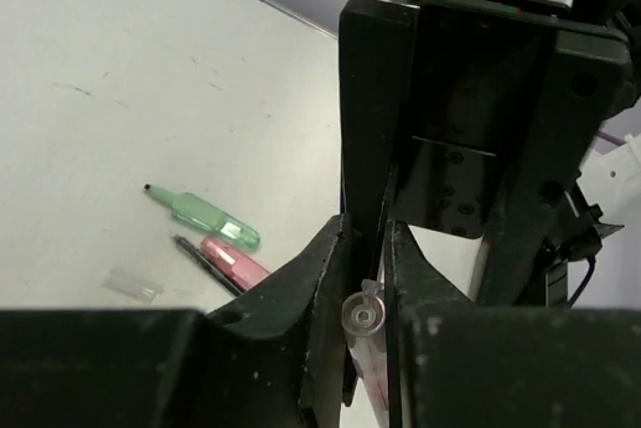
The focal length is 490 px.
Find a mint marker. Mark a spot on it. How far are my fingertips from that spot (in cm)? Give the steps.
Where the fingertips would meet: pixel (369, 230), depth ≈ 14.9 cm
Mint marker: pixel (191, 209), depth ≈ 45.0 cm
Ahead = object depth − fingertip depth = 45.0 − 14.9 = 30.1 cm
Right of the fingertips ≈ -17.6 cm
Down from the fingertips ≈ 1.4 cm
Straight-line distance = √(ahead² + right² + down²) = √(30.1² + (-17.6)² + 1.4²) = 34.9 cm
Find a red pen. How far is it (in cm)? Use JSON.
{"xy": [232, 263], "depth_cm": 44.1}
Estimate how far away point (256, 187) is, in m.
0.507
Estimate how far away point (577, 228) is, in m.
0.500
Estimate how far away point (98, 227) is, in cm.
41.6
